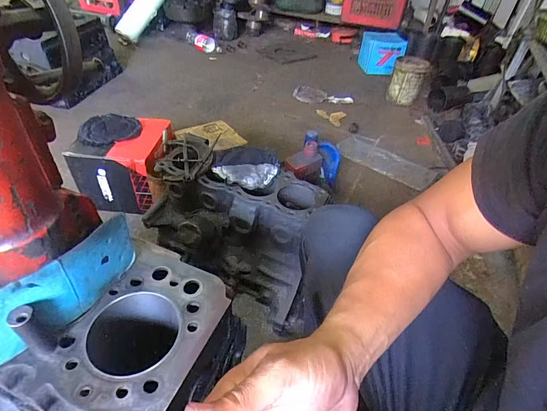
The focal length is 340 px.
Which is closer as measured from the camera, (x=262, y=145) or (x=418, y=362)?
(x=418, y=362)

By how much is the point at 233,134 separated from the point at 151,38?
1.560m

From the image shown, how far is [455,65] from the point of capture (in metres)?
1.935

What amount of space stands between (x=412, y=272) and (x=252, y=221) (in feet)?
1.523

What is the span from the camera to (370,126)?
1560 mm

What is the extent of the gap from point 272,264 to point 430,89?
1.478 metres

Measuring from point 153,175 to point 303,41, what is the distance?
1.798 metres

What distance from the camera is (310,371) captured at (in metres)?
0.216

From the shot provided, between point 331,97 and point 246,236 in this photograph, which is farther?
point 331,97

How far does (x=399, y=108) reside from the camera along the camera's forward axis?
1.702 metres

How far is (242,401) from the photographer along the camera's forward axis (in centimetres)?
19.5

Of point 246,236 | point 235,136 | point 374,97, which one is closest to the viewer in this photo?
point 246,236

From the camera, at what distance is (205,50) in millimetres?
2221

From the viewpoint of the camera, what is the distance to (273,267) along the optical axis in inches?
32.14

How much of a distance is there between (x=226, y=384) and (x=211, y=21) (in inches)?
101.75

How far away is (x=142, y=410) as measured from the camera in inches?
13.13

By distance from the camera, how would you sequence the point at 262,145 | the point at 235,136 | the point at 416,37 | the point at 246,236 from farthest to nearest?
the point at 416,37, the point at 262,145, the point at 235,136, the point at 246,236

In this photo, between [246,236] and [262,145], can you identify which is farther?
[262,145]

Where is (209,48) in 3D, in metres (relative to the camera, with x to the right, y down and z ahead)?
(-0.412, -1.013, 2.209)

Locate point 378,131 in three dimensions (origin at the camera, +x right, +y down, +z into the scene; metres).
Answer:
(0.470, -0.329, 1.522)

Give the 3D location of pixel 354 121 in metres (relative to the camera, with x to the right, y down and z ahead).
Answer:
(0.374, -0.390, 1.586)

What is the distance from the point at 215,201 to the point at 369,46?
1.677m

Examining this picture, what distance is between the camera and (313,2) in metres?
2.315
